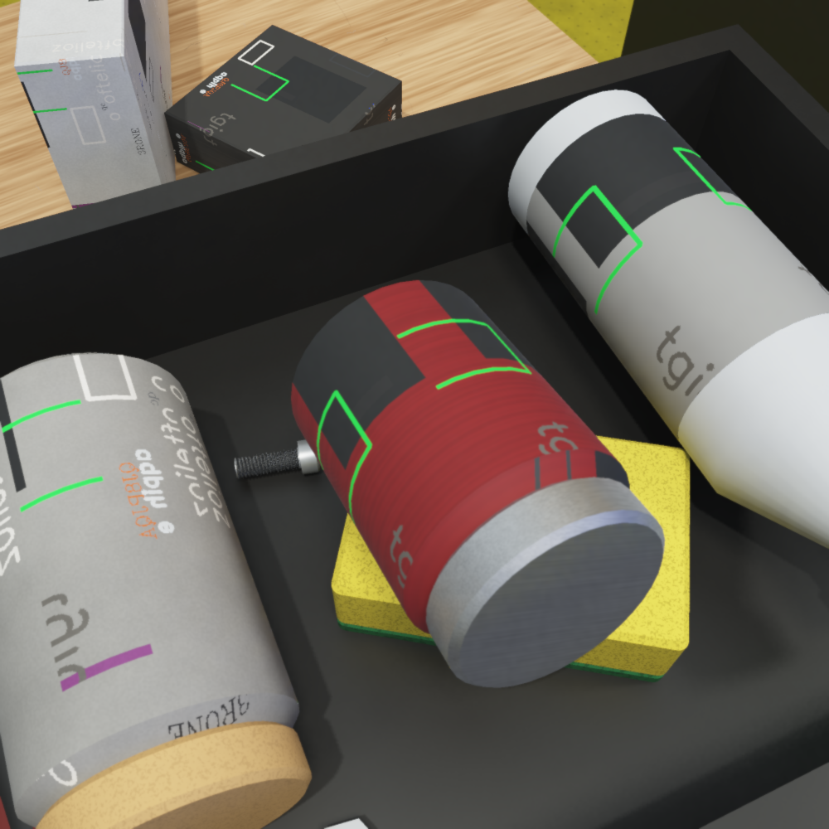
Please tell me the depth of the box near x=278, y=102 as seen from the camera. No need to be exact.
The box near x=278, y=102 sits 0.41 metres from the camera.

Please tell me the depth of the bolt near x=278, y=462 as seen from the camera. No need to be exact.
The bolt near x=278, y=462 sits 0.33 metres from the camera.

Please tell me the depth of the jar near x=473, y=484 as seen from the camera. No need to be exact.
The jar near x=473, y=484 sits 0.21 metres from the camera.

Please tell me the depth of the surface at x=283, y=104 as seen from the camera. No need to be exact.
The surface at x=283, y=104 sits 0.41 metres from the camera.

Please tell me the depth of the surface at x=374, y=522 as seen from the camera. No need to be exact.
The surface at x=374, y=522 sits 0.23 metres from the camera.

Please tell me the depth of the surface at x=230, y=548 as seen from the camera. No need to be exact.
The surface at x=230, y=548 sits 0.26 metres from the camera.

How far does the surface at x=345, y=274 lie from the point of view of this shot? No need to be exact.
The camera is separated from the surface at x=345, y=274 by 0.37 metres.

